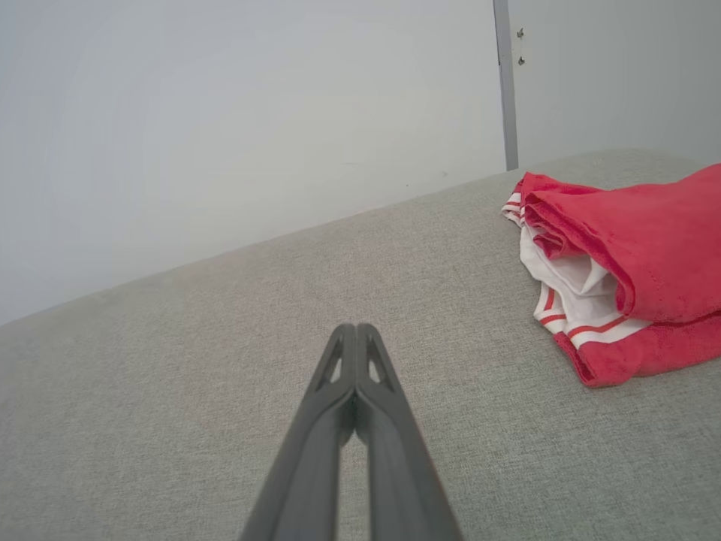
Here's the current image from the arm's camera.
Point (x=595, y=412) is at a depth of 17.9cm.
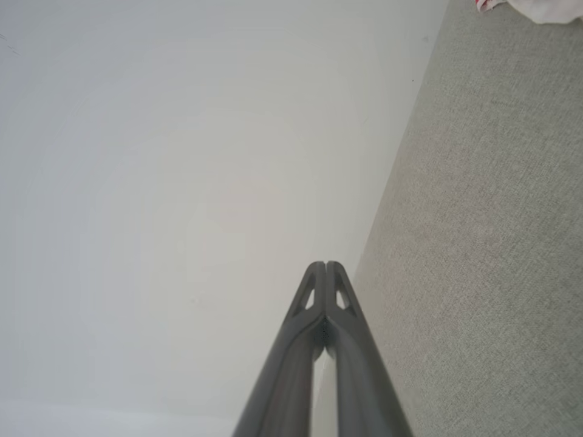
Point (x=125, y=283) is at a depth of 62.8cm.
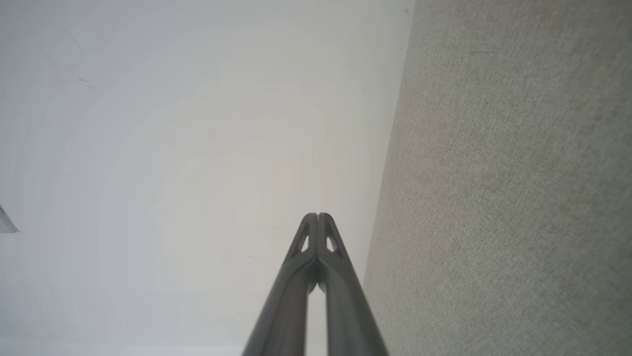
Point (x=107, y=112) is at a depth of 46.3cm.
